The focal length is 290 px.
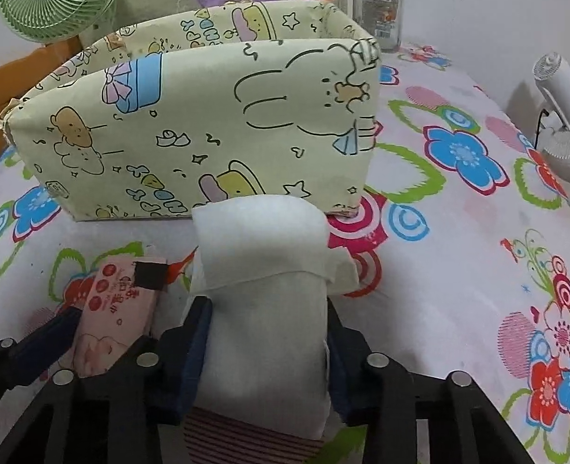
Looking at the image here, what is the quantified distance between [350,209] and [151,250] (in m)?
0.115

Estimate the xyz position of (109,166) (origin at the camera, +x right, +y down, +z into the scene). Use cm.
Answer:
(-8.8, -3.4, 12.4)

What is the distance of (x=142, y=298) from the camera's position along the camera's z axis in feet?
0.419

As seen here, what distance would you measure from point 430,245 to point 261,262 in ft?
0.336

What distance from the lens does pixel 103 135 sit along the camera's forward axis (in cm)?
10.6

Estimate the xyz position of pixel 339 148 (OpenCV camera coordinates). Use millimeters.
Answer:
(24, -36, 122)

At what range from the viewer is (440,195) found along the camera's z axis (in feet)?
0.565

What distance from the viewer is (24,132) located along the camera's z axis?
97 mm

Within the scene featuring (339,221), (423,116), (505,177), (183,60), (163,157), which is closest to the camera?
(183,60)

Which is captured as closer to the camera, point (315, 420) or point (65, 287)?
point (315, 420)

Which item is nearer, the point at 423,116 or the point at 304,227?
the point at 304,227

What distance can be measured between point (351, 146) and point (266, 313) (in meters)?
0.078

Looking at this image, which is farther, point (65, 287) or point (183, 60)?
point (65, 287)

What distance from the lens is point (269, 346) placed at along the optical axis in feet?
0.314

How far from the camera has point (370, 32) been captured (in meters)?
0.342

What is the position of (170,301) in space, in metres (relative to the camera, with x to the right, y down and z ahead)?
(-0.057, 0.035, 0.135)

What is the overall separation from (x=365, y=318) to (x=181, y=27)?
253 millimetres

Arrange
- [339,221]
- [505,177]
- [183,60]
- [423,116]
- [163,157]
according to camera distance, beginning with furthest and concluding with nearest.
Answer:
[423,116] → [505,177] → [339,221] → [163,157] → [183,60]

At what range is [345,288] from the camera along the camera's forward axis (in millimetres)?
120

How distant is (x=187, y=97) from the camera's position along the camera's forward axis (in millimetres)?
98

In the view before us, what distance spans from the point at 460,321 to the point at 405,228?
0.204ft

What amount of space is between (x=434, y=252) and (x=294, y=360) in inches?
4.04

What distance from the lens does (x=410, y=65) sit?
32.4cm
